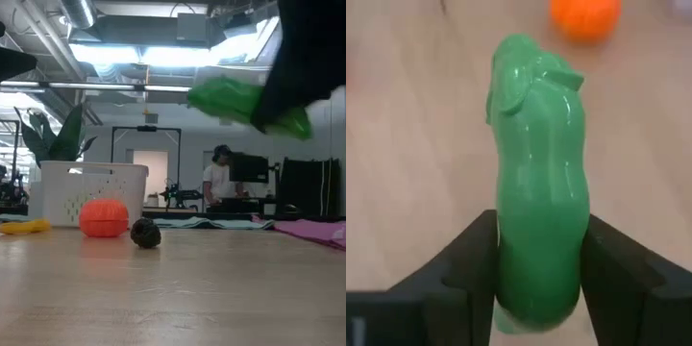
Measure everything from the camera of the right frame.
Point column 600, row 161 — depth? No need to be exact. Approximately 9 inches.
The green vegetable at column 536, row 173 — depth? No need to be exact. Approximately 3 inches.
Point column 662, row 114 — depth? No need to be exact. Approximately 9 inches.
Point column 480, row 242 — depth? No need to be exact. Approximately 3 inches.
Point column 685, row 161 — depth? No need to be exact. Approximately 9 inches.
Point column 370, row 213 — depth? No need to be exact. Approximately 7 inches.
